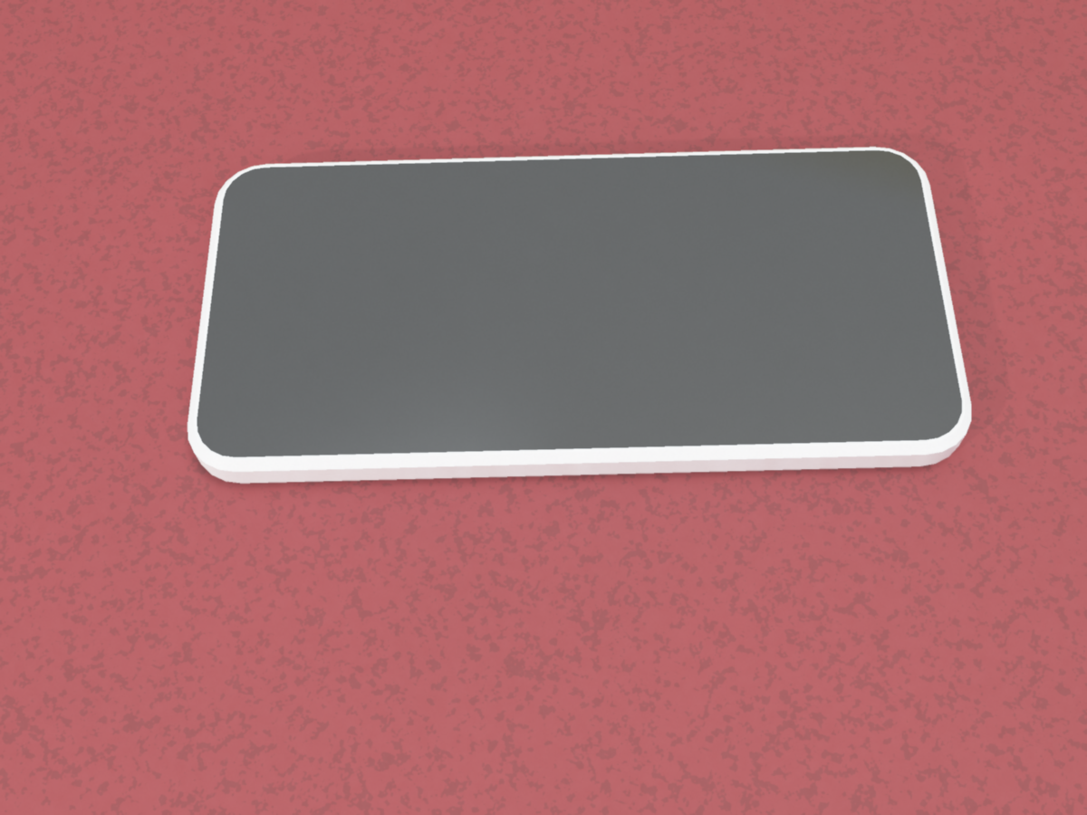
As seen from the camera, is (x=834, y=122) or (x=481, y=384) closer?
(x=481, y=384)

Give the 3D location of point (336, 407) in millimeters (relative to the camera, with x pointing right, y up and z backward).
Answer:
(-38, 0, -238)

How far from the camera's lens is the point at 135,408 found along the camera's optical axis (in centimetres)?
24.8

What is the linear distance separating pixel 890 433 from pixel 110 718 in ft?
0.470

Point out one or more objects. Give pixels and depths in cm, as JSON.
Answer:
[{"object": "phone", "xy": [576, 318], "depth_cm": 24.6}]

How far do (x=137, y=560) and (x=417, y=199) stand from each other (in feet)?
0.286

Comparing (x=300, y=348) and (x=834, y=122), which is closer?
(x=300, y=348)

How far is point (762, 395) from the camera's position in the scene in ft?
0.778

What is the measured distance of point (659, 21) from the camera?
0.953 feet

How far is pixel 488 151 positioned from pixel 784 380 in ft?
0.270

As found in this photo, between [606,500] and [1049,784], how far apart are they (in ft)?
0.285

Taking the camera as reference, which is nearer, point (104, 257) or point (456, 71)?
point (104, 257)

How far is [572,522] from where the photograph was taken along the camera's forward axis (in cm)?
23.5

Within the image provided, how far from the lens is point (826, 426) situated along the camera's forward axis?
0.234m

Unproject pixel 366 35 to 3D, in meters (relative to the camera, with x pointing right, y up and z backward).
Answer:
(-0.039, 0.082, -0.290)

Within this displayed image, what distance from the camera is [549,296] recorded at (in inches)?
9.76

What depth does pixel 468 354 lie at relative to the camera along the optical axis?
24.3cm

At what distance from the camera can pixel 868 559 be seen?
23.1 cm
